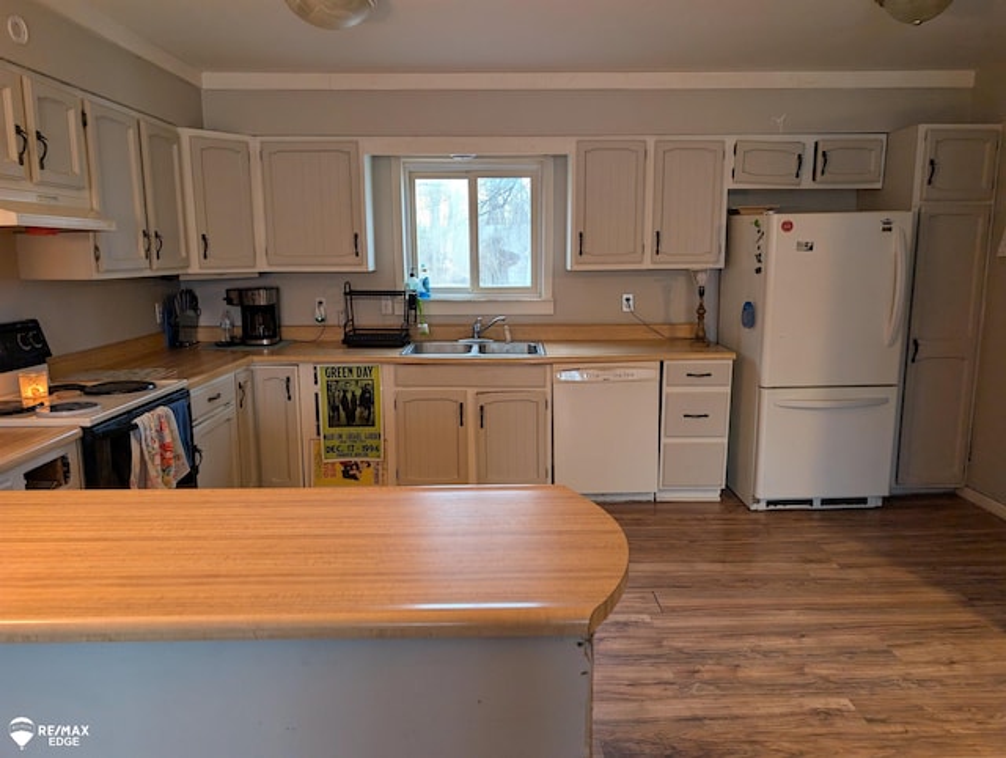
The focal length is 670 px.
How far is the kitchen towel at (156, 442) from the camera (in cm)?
249.4
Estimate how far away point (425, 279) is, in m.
4.14
